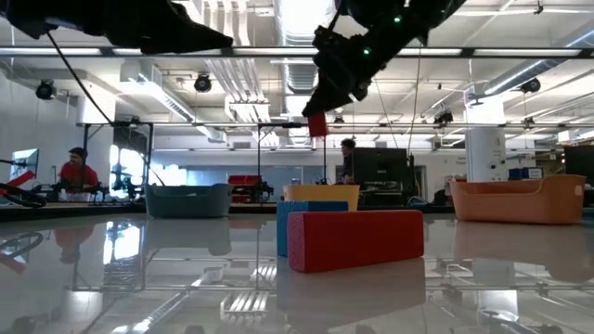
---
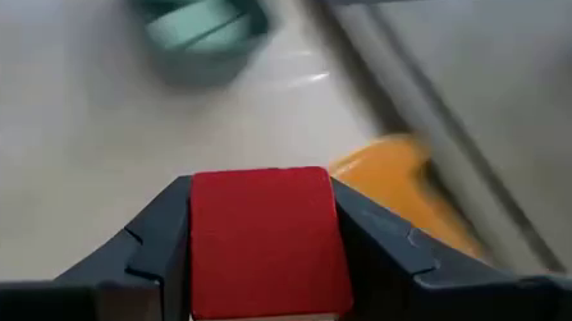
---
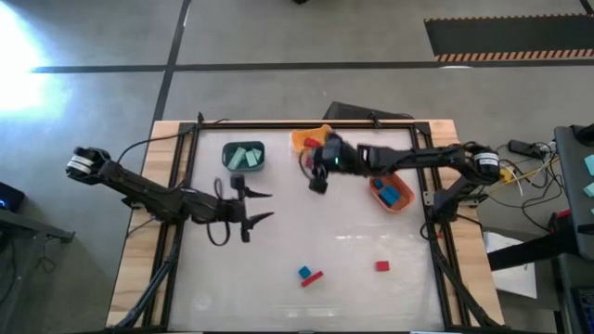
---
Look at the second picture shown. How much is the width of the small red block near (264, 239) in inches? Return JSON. {"value_in": 1.1}
